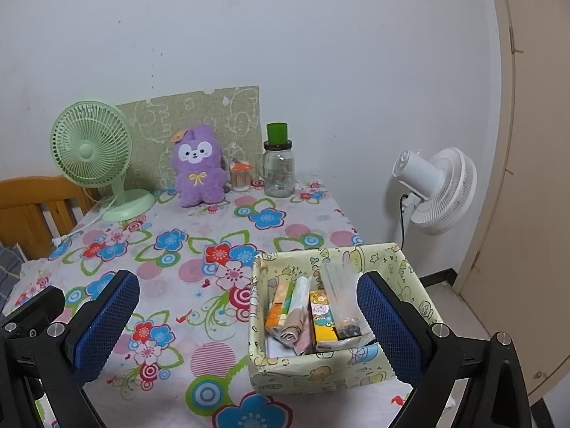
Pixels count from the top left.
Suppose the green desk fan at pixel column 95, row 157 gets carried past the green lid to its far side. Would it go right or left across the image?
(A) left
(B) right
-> (B) right
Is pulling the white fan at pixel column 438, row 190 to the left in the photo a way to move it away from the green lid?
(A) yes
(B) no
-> (B) no
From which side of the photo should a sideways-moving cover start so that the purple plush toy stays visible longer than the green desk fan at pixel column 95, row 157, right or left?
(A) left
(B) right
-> (A) left
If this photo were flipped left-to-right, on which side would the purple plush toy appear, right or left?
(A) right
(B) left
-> (A) right
